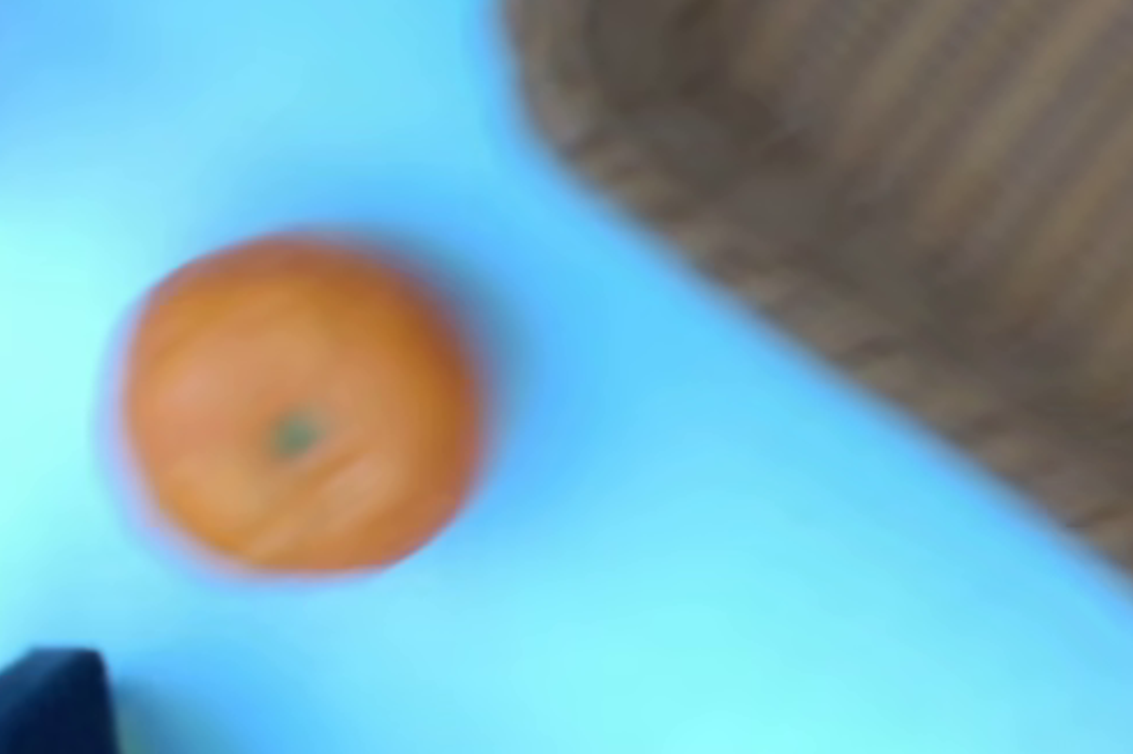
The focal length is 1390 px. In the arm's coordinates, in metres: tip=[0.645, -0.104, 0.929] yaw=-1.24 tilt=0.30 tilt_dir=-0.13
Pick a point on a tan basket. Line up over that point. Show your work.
Tan basket: at (965, 75)
Spot straight below the gripper: (502, 379)
Error right in the picture ≈ 0.098 m
Error up in the picture ≈ 0.066 m
Picture right, in the arm's axes = (cos(yaw), sin(yaw)) = (cos(-1.24), sin(-1.24)) = (0.325, -0.946)
Picture up, in the arm's axes = (-sin(yaw), cos(yaw)) = (0.946, 0.325)
Move = error right · picture right + error up · picture up = 0.098 · (0.325, -0.946) + 0.066 · (0.946, 0.325) = (0.094, -0.071) m
Goal = tip + move = (0.645, -0.104) + (0.094, -0.071) = (0.739, -0.175) m
Length of the move = √(0.094² + (-0.071)²) = 0.118 m
Lined up to begin with (within 0.02 m)? 0.118 ≥ 0.02, so no
